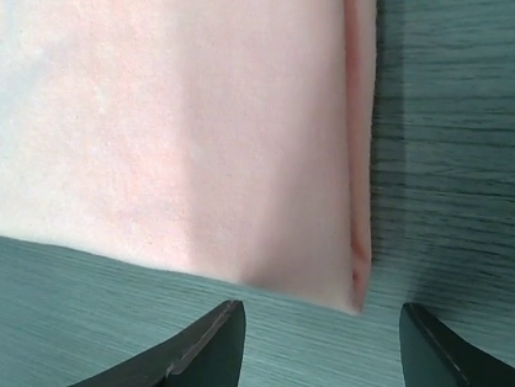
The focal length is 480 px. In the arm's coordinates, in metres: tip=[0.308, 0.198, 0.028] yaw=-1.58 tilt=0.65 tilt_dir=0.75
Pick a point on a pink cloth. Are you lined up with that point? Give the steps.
Pink cloth: pixel (149, 114)
Going straight down, the gripper lands at: (340, 293)
Offset right in the image ≈ -0.055 m
Offset up in the image ≈ 0.058 m
Image right, in the arm's axes = (cos(yaw), sin(yaw)) = (cos(-1.58), sin(-1.58)) = (-0.009, -1.000)
Image up, in the arm's axes = (-sin(yaw), cos(yaw)) = (1.000, -0.009)
Move = offset right * image right + offset up * image up = -0.055 * (-0.009, -1.000) + 0.058 * (1.000, -0.009) = (0.058, 0.054) m
Goal = tip + move = (0.308, 0.198) + (0.058, 0.054) = (0.366, 0.252) m
Length of the move = sqrt(0.058^2 + 0.054^2) = 0.079 m
Lined up (within 0.02 m)? 0.079 >= 0.02, so no
